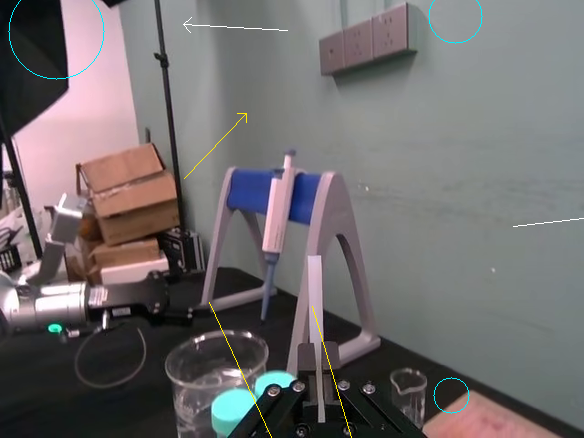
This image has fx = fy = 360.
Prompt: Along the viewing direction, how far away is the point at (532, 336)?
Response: Approx. 64.1 centimetres

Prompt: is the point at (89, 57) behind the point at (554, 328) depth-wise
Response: Yes

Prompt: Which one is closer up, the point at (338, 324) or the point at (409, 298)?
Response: The point at (338, 324)

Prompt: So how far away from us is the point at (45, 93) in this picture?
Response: Approx. 111.8 centimetres

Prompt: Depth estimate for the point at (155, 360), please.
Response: Approx. 53.7 centimetres

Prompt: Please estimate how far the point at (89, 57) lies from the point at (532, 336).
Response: Approx. 265.1 centimetres

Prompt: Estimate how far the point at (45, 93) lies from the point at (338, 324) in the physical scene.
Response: Approx. 115.2 centimetres

